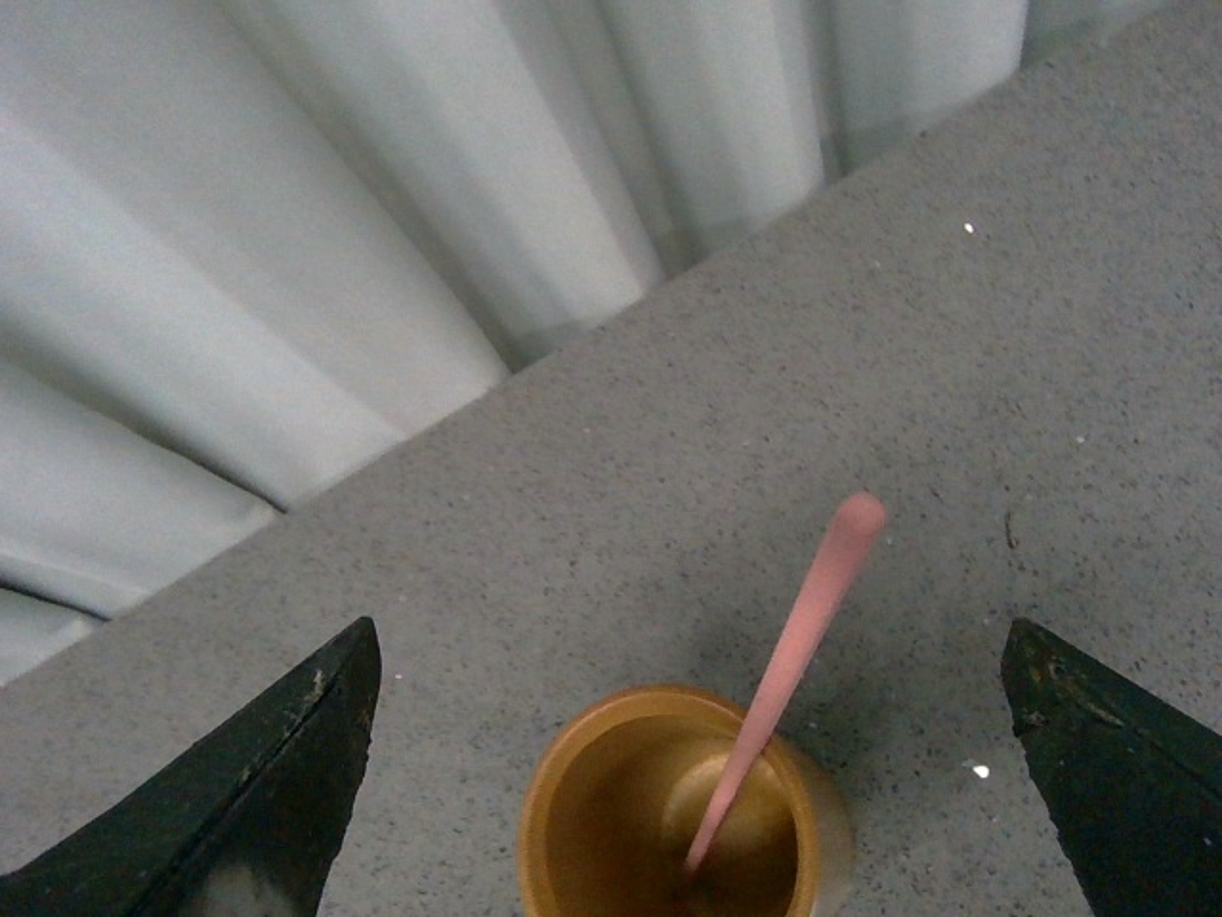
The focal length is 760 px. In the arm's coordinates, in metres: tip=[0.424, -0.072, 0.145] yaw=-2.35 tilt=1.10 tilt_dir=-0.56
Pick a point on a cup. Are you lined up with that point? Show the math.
Cup: at (625, 816)
Where the gripper would land if lowered straight down: (865, 820)
Error right in the image ≈ -0.074 m
Error up in the image ≈ -0.004 m
Image right, in the arm's axes = (cos(yaw), sin(yaw)) = (cos(-2.35), sin(-2.35)) = (-0.703, -0.711)
Image up, in the arm's axes = (-sin(yaw), cos(yaw)) = (0.711, -0.703)
Move = error right × image right + error up × image up = -0.074 × (-0.703, -0.711) + (-0.004) × (0.711, -0.703) = (0.049, 0.055) m
New position = tip + move = (0.424, -0.072) + (0.049, 0.055) = (0.473, -0.017) m
Distance to move = √(0.049² + 0.055²) = 0.074 m
Lined up (within 0.02 m)? 0.074 ≥ 0.02, so no
